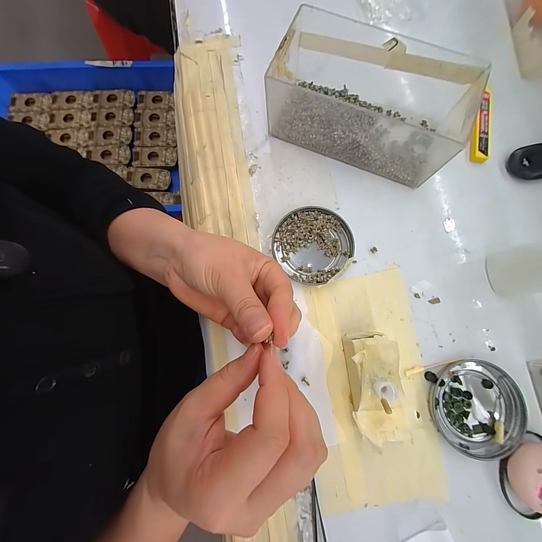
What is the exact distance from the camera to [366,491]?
0.219 m

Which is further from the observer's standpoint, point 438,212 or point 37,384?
point 438,212

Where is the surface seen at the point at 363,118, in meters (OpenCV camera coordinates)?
(0.100, -0.166, 0.277)

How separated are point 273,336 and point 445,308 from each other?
0.641ft

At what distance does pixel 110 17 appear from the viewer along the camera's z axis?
715mm

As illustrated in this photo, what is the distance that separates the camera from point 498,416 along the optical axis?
0.227 meters

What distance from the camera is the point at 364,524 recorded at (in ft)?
0.698

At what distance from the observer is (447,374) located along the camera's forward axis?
0.236 meters

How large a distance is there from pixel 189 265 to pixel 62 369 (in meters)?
0.100

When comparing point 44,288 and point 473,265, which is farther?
point 473,265

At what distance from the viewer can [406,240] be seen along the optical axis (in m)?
0.263

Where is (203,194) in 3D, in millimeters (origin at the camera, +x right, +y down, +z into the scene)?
(-71, -80, 270)

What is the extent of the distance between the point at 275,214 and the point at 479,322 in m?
0.226

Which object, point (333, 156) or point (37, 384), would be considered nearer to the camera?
point (37, 384)

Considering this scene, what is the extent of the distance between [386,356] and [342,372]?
1.90 inches

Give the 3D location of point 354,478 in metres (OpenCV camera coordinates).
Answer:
(0.072, 0.178, 0.220)

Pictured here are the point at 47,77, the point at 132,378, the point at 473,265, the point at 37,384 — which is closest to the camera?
the point at 37,384

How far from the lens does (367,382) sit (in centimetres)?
20.5

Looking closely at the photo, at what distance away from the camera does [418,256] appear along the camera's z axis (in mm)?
259

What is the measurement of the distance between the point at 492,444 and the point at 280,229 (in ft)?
0.889

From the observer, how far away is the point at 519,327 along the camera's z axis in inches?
9.66

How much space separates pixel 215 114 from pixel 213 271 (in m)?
0.210

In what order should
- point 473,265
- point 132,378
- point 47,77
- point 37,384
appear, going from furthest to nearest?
1. point 47,77
2. point 473,265
3. point 132,378
4. point 37,384
